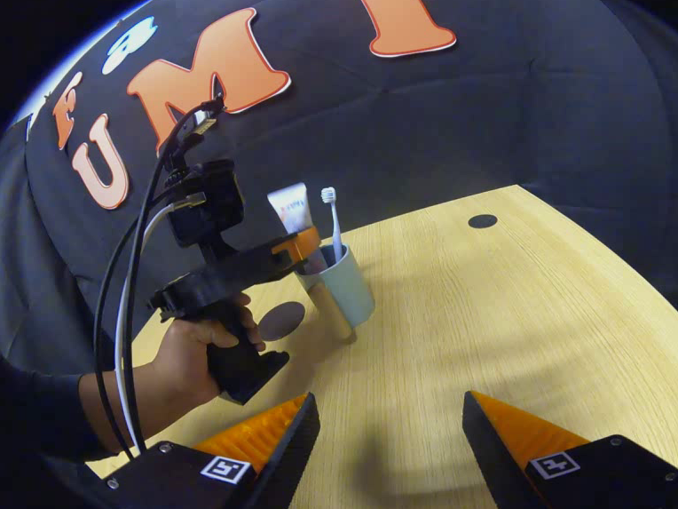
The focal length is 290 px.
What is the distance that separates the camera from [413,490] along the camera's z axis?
0.14 m

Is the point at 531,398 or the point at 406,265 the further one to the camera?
the point at 406,265

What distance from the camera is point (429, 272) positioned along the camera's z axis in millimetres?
391

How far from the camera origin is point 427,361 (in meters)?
0.26

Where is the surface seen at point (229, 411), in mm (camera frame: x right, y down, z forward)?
(-152, 221, 298)

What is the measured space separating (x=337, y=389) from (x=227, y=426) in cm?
16.2

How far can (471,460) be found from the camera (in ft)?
0.47

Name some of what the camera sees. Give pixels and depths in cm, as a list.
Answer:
- desktop [524, 324]: 23.7 cm
- cup [346, 284]: 33.4 cm

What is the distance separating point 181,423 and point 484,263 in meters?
0.52

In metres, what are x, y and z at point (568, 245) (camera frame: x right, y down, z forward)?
(0.314, -0.023, 0.304)

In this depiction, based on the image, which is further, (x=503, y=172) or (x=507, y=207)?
(x=503, y=172)

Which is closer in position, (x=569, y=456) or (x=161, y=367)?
(x=569, y=456)

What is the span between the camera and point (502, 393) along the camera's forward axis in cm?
18.5

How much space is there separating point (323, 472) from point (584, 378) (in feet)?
0.82

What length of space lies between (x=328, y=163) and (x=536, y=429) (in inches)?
22.26

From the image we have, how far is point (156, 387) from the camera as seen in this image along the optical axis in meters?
0.17

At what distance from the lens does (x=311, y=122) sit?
0.49 metres

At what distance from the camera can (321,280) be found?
32.1 cm
